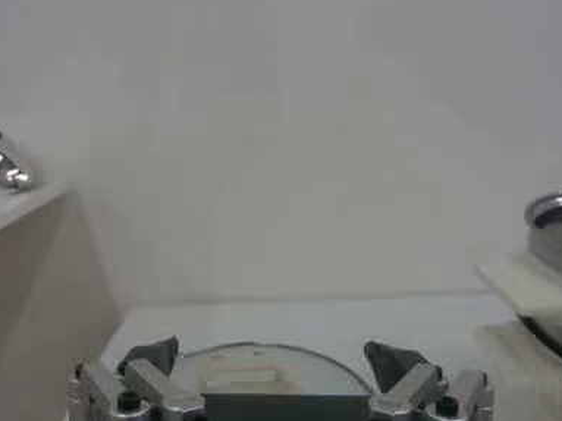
In this image, the depth of the lid located at <254, 370> is roughly 48 cm.
The z-distance from the camera to the spot at <74, 143> is 68 cm.
In camera coordinates, the spot at <370, 255> has a depth of 73 cm.
Relative to the camera, the spot at <505, 172> sits at a depth of 70 cm.
